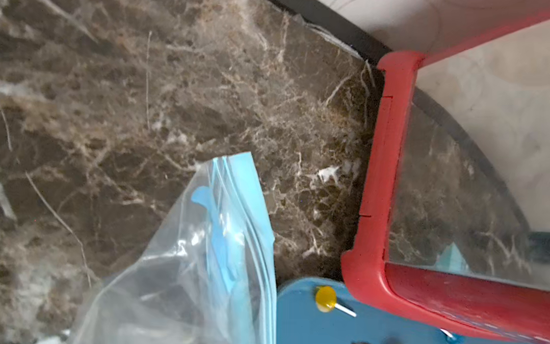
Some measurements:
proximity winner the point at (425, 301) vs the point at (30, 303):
point at (30, 303)
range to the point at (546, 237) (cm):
16.3
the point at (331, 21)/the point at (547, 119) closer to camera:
point at (547, 119)
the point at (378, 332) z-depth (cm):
25.6
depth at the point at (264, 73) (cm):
22.2
